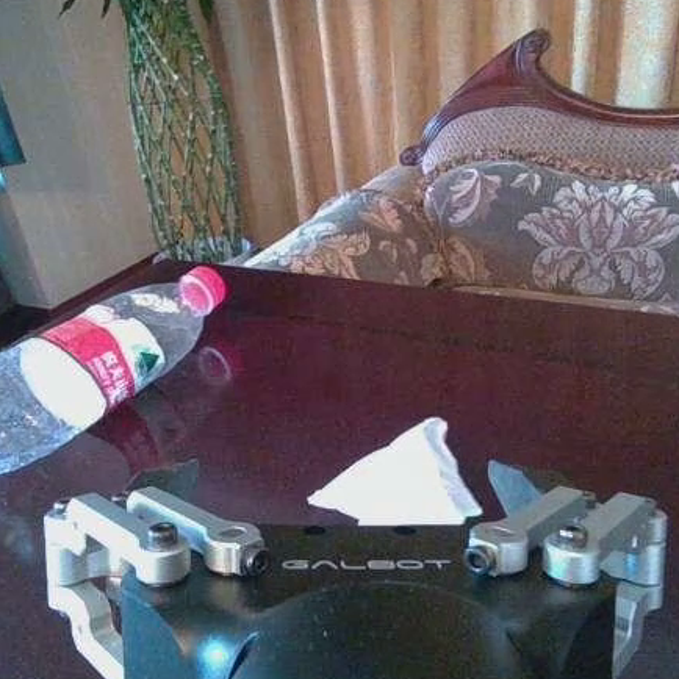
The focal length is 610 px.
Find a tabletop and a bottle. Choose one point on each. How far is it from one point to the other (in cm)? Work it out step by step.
Tabletop: pixel (573, 391), depth ≈ 33.9 cm
Bottle: pixel (74, 385), depth ≈ 34.4 cm
Gap across the image ≈ 27.9 cm
Depth gap = 34.4 - 33.9 = 0.5 cm
Distance = √(gap across the image² + depth gap²) = √(27.9² + 0.5²) = 27.9 cm
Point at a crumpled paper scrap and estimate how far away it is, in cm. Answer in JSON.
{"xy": [399, 479], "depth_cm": 26.6}
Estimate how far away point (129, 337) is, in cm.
37.6
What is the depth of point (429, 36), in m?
2.04
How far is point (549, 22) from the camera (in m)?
1.81
